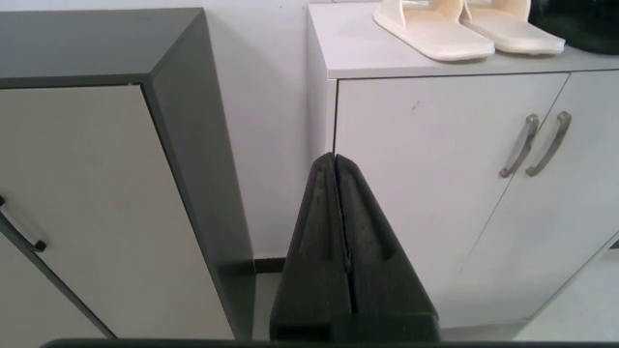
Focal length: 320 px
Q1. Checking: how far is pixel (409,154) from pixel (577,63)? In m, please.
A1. About 0.217 meters, straight-line.

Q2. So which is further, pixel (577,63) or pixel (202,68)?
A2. pixel (202,68)

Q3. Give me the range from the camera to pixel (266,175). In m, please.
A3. Looks like 0.837 meters.

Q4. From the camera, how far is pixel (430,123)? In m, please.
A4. The depth is 0.389 meters.

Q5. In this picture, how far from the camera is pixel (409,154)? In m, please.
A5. 0.422 meters or so.

